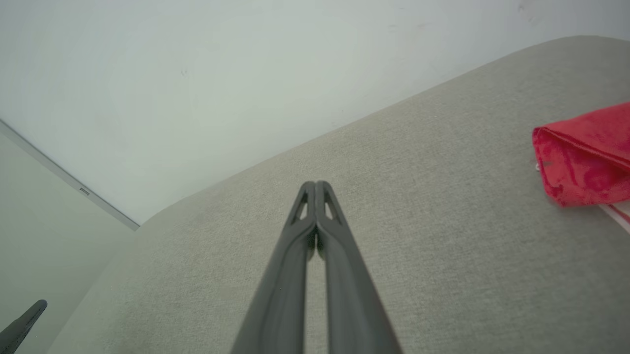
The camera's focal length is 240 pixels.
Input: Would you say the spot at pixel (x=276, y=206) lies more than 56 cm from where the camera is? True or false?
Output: False
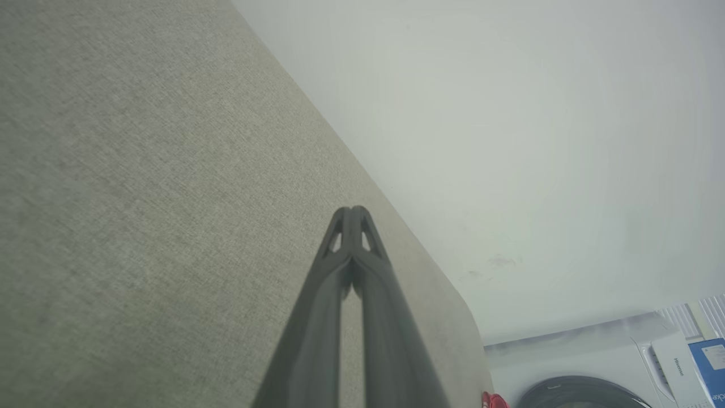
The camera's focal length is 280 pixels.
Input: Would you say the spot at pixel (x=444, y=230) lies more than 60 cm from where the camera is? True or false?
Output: True
